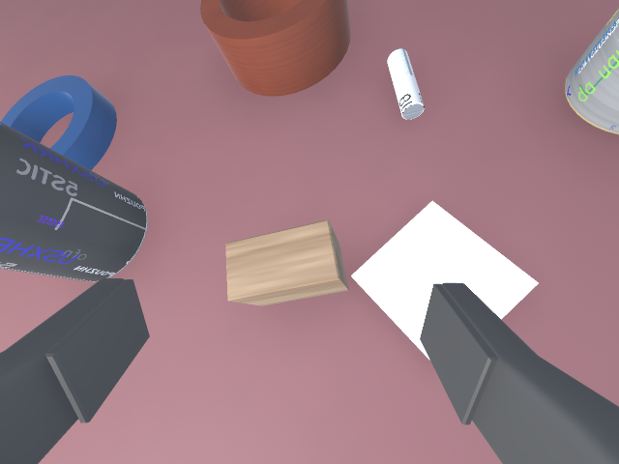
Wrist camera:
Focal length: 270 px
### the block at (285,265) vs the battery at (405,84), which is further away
battery

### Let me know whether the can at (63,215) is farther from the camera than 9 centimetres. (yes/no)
yes

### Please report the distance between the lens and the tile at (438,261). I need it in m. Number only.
0.143

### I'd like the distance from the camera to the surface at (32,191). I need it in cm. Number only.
13.4

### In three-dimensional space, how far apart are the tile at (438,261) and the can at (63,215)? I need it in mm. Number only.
206

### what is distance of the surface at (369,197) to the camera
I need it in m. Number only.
0.172

